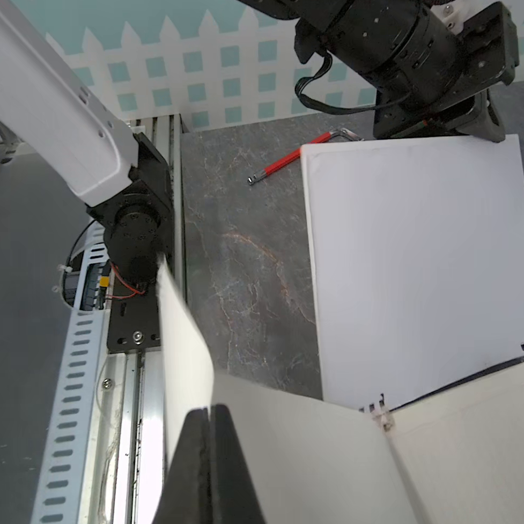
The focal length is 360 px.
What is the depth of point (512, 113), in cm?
55.2
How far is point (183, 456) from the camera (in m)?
0.077
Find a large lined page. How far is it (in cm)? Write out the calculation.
Position in the image: (429, 288)
Edge pixels: (422, 138), (444, 386)
Apparent size = √((444 - 422)² + (386 - 138)²) = 249 px
Actual size ≈ 19.0 cm
Depth = focal length × actual size / apparent size = 360 × 19.0 / 249 = 27.5 cm
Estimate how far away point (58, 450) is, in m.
0.326
